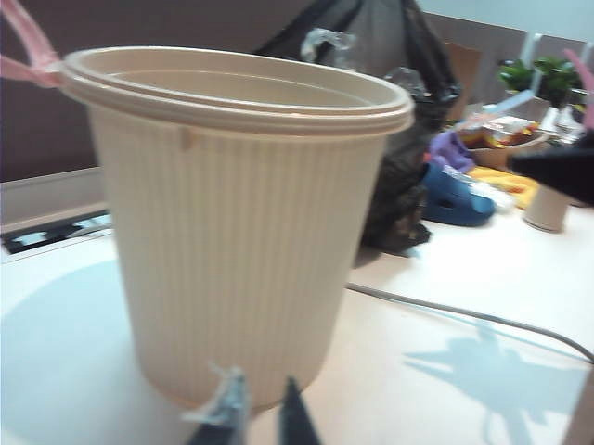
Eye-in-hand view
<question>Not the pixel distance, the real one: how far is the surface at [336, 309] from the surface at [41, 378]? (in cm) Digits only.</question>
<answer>25.9</answer>
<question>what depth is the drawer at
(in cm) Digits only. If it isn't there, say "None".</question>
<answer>None</answer>
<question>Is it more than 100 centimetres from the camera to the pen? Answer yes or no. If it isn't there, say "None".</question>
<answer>None</answer>
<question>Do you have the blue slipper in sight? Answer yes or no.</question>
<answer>Yes.</answer>
